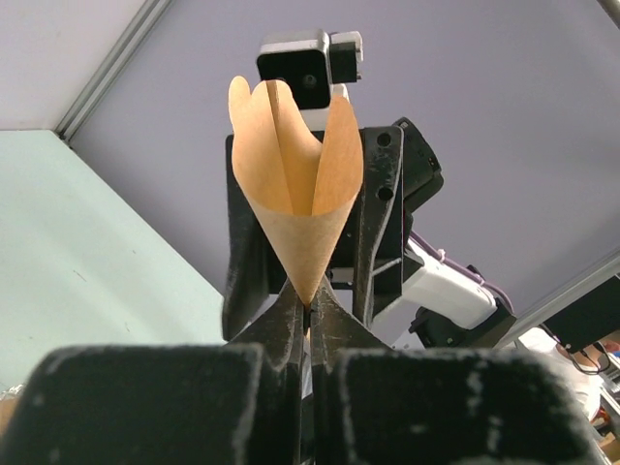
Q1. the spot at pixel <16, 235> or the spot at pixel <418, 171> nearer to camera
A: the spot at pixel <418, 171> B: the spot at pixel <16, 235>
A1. A

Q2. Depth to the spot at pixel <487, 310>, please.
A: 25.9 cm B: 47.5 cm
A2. B

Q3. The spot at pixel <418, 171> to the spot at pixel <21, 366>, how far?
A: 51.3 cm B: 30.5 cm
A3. A

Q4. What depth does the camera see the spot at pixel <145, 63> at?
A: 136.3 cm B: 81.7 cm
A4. B

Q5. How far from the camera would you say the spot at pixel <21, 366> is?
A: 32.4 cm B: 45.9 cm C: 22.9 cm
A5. B

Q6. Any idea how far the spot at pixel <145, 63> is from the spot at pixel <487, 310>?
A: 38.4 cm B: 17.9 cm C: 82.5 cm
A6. C

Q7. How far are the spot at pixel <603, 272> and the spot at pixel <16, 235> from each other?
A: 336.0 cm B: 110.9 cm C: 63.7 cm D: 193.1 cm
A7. B

